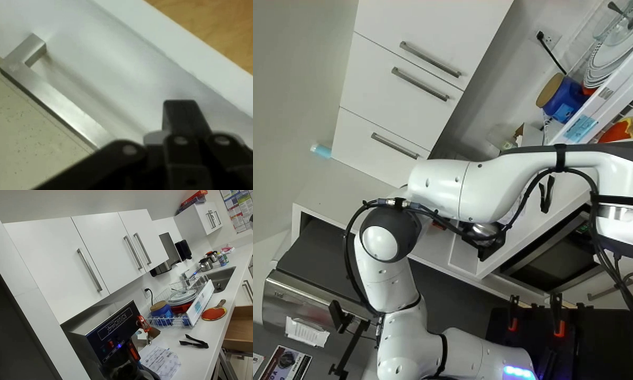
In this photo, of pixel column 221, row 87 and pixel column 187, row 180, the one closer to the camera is pixel column 187, row 180.
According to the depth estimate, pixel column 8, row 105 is 109.1 cm from the camera.
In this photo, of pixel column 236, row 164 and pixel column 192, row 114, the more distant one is pixel column 192, row 114.
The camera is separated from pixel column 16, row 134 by 106.5 cm.
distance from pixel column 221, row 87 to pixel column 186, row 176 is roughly 6.7 cm
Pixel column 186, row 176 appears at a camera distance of 10.1 cm.
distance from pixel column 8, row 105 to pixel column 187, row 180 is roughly 105.9 cm
